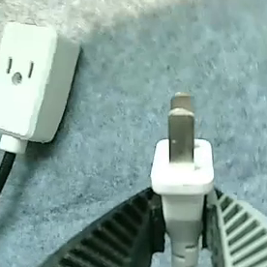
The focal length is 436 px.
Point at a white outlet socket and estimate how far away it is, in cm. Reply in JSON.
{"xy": [32, 81], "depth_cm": 19.0}
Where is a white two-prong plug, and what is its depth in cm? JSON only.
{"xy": [182, 175], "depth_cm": 11.1}
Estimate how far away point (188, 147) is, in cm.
10.8
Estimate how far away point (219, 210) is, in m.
0.12
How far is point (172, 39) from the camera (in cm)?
19.0
